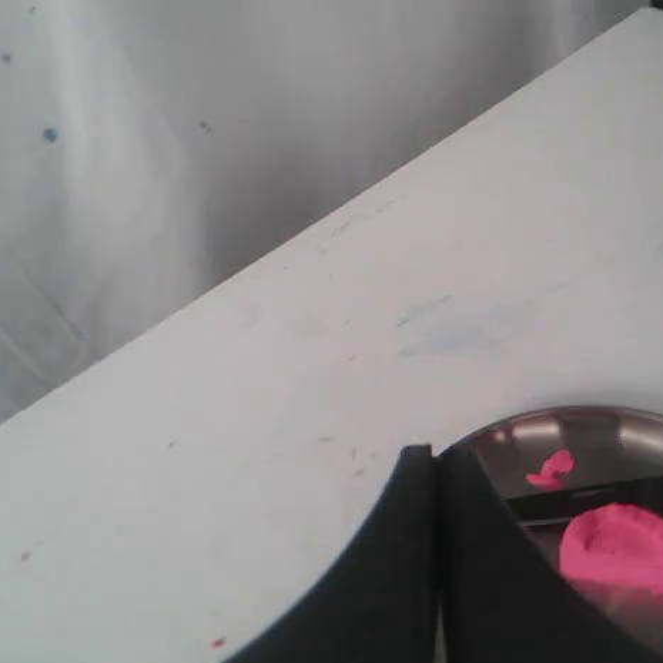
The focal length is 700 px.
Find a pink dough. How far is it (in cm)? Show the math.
Location: (620, 545)
Opposite edges: (624, 586), (638, 508)
Apparent size = √((638 − 624)² + (586 − 508)²) = 79 px
Real size ≈ 4.1 cm
Depth = focal length × real size / apparent size = 700 × 4.1 / 79 = 36.3 cm
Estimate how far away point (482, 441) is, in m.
0.444
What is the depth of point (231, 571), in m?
0.429
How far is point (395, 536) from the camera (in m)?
0.086
